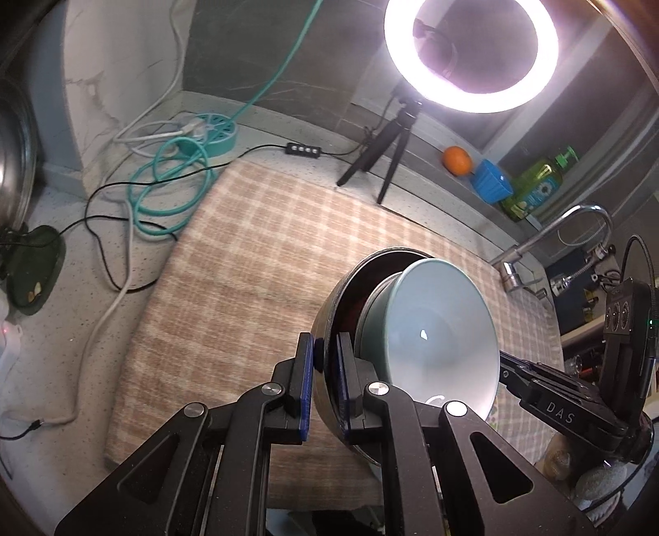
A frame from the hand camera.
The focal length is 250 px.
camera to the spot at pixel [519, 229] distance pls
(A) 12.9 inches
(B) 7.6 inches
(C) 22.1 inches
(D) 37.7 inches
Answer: C
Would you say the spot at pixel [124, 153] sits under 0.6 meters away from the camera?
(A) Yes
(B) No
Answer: A
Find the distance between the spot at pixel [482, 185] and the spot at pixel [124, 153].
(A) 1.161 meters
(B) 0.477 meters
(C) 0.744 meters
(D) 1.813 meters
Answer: C
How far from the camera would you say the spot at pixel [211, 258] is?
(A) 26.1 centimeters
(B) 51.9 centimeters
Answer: A
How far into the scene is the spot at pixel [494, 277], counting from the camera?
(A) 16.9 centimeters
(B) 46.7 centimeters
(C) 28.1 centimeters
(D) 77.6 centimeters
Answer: B
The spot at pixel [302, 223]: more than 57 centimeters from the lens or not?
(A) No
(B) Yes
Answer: A
